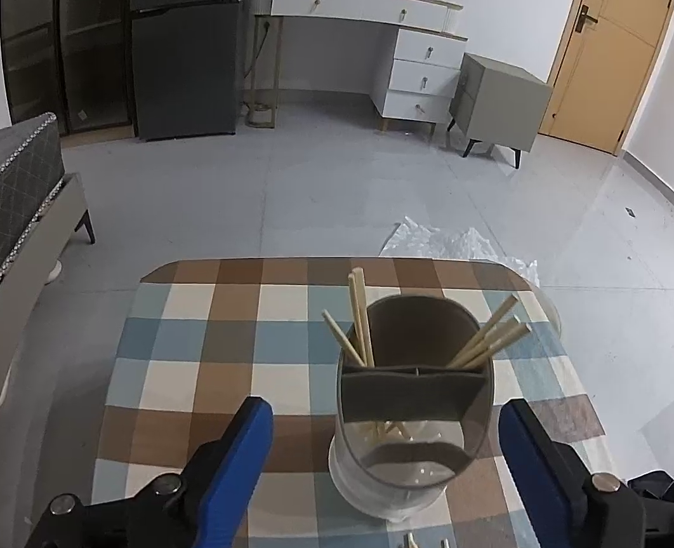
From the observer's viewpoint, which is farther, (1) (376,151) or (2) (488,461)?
(1) (376,151)

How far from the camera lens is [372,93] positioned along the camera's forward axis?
200.6 cm

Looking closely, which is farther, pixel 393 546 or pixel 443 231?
pixel 443 231

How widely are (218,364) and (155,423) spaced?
9.8cm

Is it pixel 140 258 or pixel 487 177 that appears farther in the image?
pixel 487 177

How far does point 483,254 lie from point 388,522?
0.956 metres

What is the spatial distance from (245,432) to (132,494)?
30.8 cm

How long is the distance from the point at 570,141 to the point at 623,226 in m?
1.199

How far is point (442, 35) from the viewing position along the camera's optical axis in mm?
1518

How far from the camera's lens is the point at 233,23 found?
1.339 meters

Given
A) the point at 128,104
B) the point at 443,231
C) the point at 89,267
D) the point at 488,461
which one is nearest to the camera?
the point at 488,461

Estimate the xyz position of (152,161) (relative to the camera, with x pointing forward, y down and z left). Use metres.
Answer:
(1.483, -0.482, 0.787)

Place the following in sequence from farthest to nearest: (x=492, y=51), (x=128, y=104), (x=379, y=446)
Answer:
1. (x=492, y=51)
2. (x=128, y=104)
3. (x=379, y=446)

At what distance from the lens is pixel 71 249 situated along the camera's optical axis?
3.439ft

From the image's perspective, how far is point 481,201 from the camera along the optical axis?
147.6 centimetres

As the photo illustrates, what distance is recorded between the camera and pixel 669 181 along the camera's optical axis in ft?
6.633

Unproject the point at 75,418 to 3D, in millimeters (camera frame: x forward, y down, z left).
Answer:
(664, 288, 577)

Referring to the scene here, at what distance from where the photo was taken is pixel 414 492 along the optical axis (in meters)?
0.237

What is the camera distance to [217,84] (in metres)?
1.528

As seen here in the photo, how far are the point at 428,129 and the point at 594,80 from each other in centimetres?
141.1

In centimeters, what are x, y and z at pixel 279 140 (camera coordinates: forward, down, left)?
(169.7, -60.7, 26.9)

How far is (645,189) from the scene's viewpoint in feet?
6.760

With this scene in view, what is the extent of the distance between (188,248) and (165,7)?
1064mm
